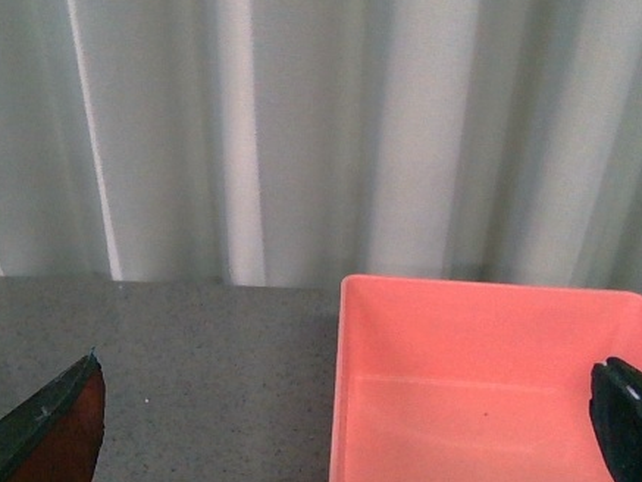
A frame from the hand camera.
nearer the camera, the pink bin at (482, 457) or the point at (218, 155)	the pink bin at (482, 457)
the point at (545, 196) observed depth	60cm
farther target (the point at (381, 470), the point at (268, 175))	the point at (268, 175)
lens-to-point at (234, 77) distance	55cm
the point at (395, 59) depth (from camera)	54cm
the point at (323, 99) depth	58cm
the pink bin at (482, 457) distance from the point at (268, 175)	33cm
